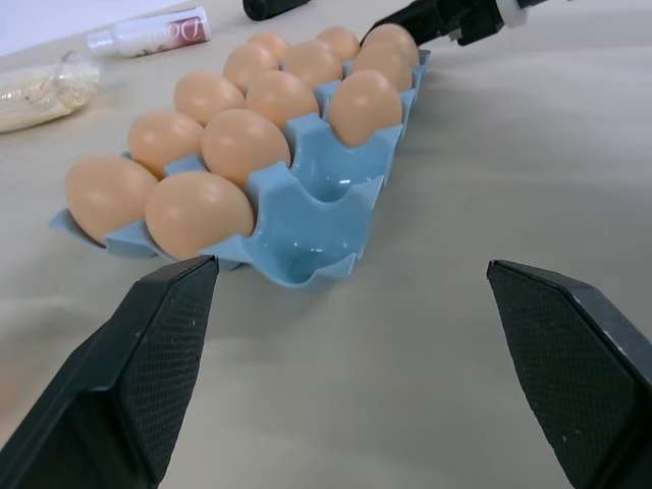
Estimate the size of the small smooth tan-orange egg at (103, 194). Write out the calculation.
True size ≈ 3.8 cm
Edge pixels: (73, 216), (143, 167)
Size in the image = √((143 − 73)² + (216 − 167)²) = 85 px
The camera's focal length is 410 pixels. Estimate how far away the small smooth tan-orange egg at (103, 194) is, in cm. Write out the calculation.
Depth = focal length × true size / size in the image = 410 × 3.8 / 85 = 18.3 cm
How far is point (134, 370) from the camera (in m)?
0.061
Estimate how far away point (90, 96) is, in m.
0.405
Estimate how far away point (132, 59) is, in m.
0.535
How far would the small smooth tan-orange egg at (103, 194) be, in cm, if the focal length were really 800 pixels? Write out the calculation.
Depth = focal length × true size / size in the image = 800 × 3.8 / 85 = 35.8 cm
